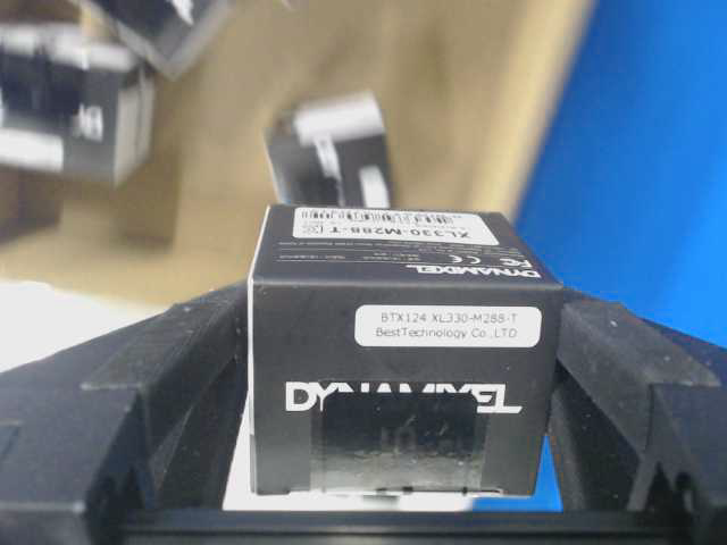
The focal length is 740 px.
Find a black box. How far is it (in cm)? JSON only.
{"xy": [404, 326], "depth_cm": 12.4}
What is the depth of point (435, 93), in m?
0.340
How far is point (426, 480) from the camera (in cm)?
13.5
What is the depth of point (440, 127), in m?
0.346
